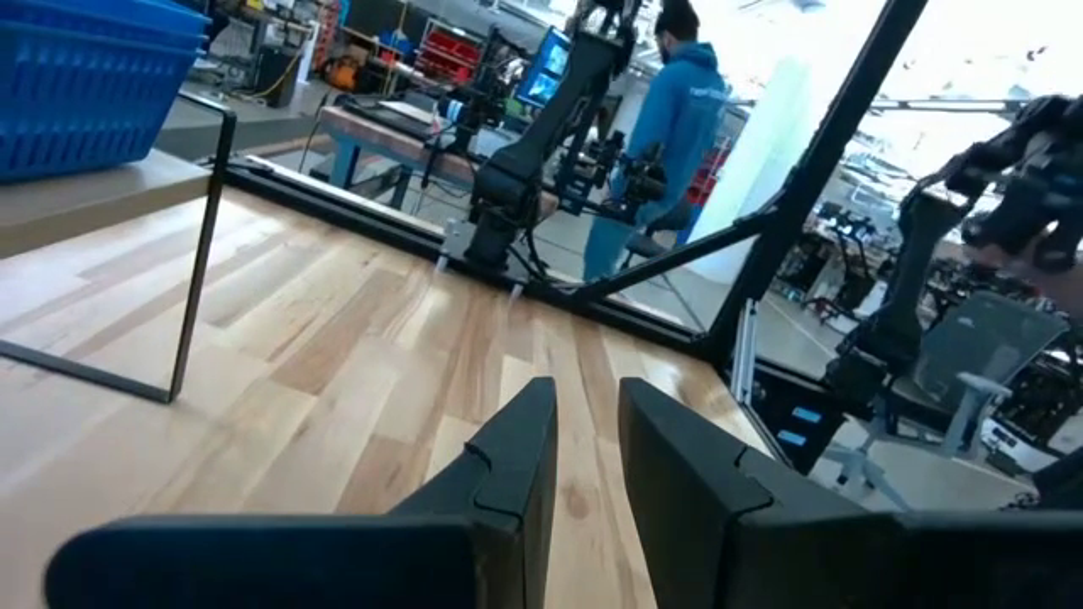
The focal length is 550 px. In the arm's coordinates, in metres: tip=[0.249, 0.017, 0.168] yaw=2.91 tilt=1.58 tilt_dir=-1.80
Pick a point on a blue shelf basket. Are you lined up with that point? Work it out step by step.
Blue shelf basket: at (95, 65)
Going straight down, the gripper lands: below the image
Gap right in the image ≈ -0.186 m
Gap up in the image ≈ 0.113 m
Image right, in the arm's axes = (cos(yaw), sin(yaw)) = (cos(2.91), sin(2.91)) = (-0.973, 0.230)
Image up, in the arm's axes = (-sin(yaw), cos(yaw)) = (-0.230, -0.973)
Move = gap right × image right + gap up × image up = -0.186 × (-0.973, 0.230) + 0.113 × (-0.230, -0.973) = (0.155, -0.153) m
New position = tip + move = (0.249, 0.017) + (0.155, -0.153) = (0.404, -0.136) m
Distance to move = √(0.155² + (-0.153)²) = 0.218 m
Lined up (within 0.02 m)? 0.218 ≥ 0.02, so no
